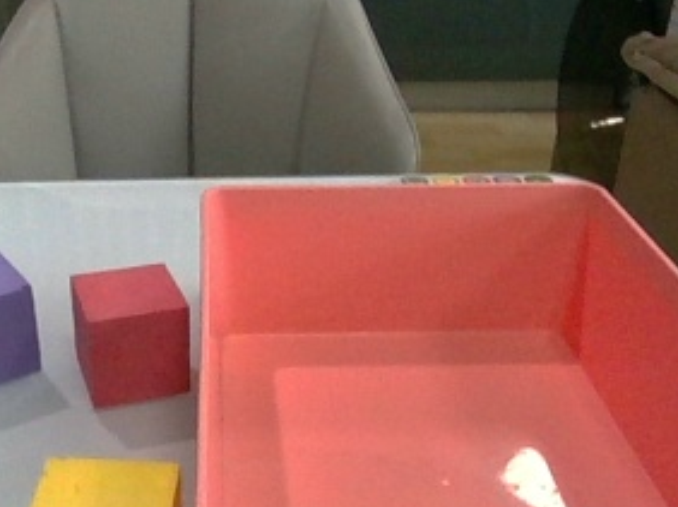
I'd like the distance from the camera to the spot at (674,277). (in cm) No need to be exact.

52 cm

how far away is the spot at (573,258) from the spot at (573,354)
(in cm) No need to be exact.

6 cm

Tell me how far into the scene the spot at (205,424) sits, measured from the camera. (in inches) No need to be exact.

15 in

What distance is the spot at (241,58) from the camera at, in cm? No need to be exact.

106 cm

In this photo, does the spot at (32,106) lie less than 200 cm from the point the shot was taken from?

Yes

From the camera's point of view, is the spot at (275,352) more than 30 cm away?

Yes

